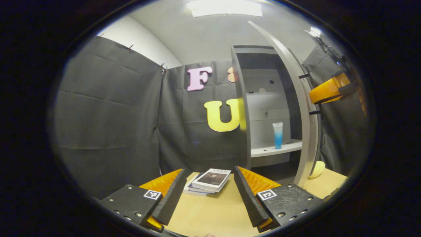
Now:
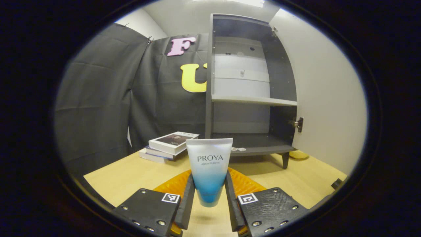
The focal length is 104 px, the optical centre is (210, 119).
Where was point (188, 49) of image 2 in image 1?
[208, 83]
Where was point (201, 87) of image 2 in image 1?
[227, 126]
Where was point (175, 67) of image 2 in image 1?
[198, 105]
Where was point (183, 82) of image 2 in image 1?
[209, 122]
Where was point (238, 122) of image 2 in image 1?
[264, 158]
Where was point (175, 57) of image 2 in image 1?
[196, 93]
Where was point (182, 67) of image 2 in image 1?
[205, 105]
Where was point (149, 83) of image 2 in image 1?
[175, 121]
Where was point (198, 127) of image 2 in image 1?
[227, 162]
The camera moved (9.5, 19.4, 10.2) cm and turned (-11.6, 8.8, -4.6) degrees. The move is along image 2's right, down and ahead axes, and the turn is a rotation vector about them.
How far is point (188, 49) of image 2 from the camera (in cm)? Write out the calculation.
In image 1: (208, 83)
Lens distortion: too large to triangulate
Depth ~ 88.8 cm
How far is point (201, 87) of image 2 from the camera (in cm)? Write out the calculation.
In image 1: (227, 126)
Lens distortion: too large to triangulate
Depth ~ 83.7 cm
